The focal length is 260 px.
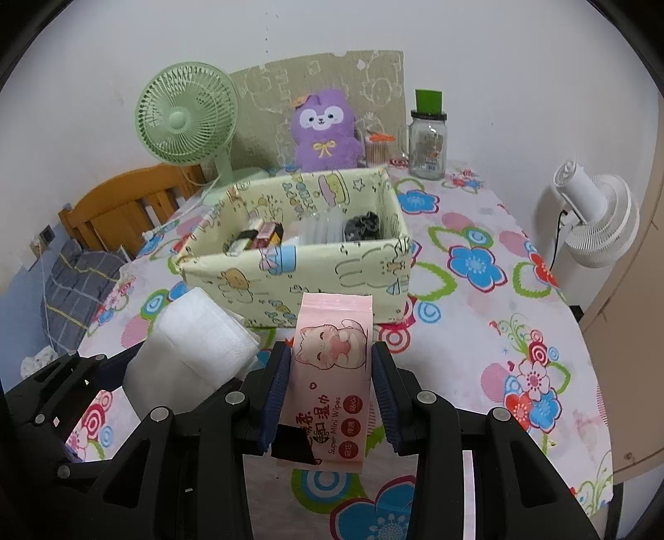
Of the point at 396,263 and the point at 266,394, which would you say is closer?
the point at 266,394

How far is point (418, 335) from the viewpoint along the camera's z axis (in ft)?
0.74

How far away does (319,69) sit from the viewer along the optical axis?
423mm

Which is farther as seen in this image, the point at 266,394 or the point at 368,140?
the point at 368,140

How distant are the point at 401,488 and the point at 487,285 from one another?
0.757ft

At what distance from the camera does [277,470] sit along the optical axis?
0.511ft

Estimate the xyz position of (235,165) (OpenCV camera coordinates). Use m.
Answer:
(-0.261, -0.324, 0.614)

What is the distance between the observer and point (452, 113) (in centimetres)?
45.6

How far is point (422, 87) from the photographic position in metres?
0.43

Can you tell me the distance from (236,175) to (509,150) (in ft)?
2.33

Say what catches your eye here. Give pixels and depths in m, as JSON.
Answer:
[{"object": "pink wet wipes pack", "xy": [332, 366], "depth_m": 0.115}]

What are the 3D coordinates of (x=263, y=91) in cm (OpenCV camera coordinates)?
(-15.8, -45.9, 46.7)

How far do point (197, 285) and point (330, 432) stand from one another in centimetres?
16.8

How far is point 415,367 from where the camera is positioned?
0.20 meters

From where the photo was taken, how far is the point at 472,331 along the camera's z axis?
0.22 meters

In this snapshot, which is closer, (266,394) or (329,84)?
(266,394)

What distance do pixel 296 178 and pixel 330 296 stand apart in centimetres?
19.8

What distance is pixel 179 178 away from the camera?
23.50 inches
